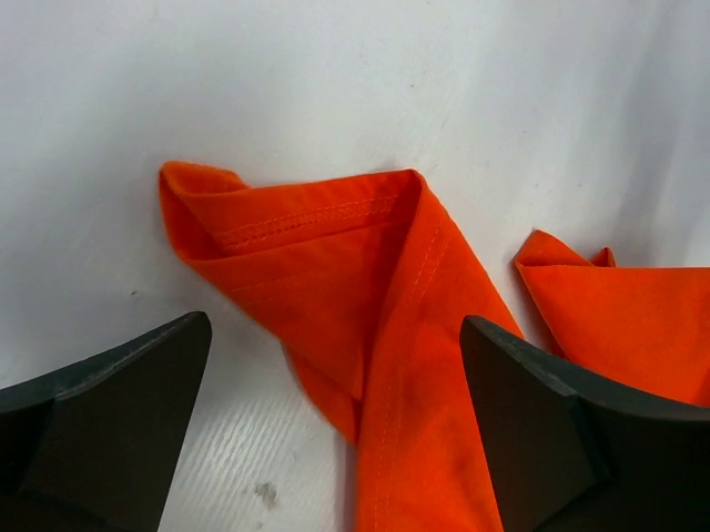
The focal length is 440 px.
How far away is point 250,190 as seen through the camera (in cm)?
15.4

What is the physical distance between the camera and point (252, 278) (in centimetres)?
15.5

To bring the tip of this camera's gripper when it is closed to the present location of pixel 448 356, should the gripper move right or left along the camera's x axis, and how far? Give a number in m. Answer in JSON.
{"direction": "right", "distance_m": 0.050}

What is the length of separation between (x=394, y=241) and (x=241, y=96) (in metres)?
0.083

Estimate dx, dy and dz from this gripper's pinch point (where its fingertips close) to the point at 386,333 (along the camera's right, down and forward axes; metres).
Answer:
(0.021, 0.008, 0.033)

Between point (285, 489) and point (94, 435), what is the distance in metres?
0.105

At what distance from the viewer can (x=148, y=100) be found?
14.2 centimetres

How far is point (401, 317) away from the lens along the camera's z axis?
0.605 feet

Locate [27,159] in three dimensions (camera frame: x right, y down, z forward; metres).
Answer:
(-0.096, -0.034, 0.127)

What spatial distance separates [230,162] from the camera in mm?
156

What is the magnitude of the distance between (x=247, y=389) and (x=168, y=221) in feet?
0.222

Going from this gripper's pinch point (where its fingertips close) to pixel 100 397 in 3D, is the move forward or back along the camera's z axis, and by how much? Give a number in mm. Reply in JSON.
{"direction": "back", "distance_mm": 64}

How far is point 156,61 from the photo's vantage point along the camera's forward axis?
0.470 feet

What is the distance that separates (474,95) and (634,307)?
0.437 feet

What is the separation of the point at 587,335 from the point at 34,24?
0.253 metres

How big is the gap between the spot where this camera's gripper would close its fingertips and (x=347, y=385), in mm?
42

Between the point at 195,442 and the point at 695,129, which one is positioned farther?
the point at 695,129

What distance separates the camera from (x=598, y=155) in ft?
0.876

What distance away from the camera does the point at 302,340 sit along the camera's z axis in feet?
0.550

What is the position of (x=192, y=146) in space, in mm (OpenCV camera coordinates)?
(-55, -44, 150)

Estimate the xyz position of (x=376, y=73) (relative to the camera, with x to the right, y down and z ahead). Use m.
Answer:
(0.011, -0.086, 0.185)

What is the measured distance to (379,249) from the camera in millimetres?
185

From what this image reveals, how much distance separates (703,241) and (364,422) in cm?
33.2

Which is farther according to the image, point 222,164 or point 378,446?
point 378,446

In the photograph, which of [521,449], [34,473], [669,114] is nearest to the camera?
[34,473]

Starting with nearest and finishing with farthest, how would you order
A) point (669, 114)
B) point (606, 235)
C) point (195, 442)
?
point (195, 442) → point (606, 235) → point (669, 114)
